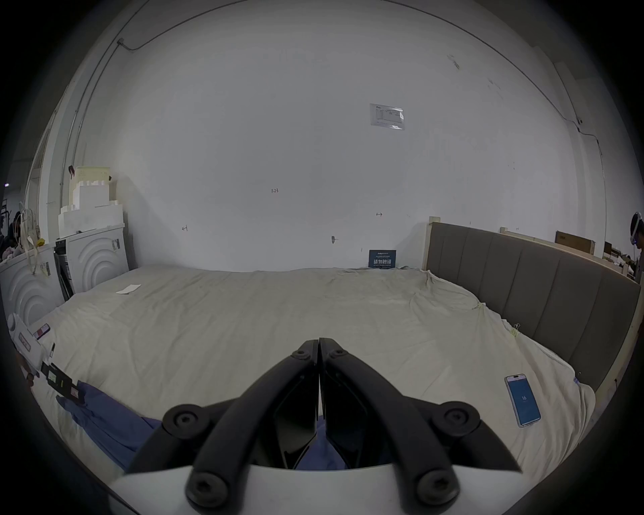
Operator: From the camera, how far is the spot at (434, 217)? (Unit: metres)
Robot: Roughly 0.998 m.
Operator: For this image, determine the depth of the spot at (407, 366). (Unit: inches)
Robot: That's 14.6 in.
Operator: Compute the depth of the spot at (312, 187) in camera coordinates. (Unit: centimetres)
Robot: About 102.3 cm.
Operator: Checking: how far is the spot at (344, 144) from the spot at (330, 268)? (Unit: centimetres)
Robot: Straight line: 72.5 cm.
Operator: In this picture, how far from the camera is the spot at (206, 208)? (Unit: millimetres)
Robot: Maybe 1025 mm.
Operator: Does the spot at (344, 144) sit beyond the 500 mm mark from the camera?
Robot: Yep
